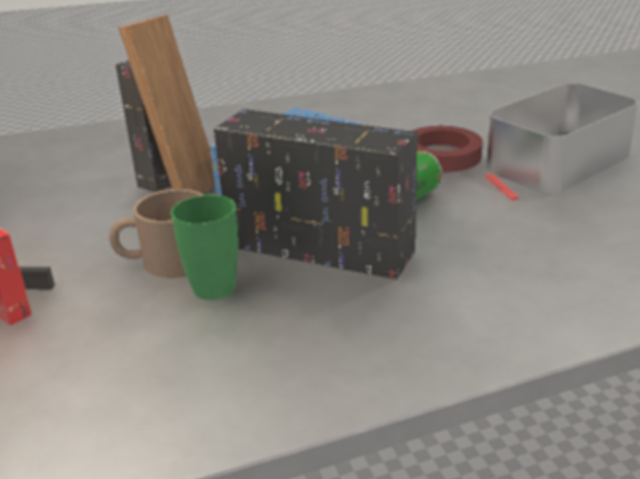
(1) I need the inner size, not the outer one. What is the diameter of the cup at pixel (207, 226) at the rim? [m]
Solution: 0.059
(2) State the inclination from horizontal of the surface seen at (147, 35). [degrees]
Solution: 76
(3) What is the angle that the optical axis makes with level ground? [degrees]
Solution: 30
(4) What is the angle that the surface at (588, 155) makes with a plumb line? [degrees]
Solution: 0
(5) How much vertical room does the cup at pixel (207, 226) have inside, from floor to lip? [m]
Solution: 0.091
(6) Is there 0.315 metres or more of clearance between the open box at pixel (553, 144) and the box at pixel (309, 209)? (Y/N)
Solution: N
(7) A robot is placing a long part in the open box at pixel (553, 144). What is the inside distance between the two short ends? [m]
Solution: 0.198
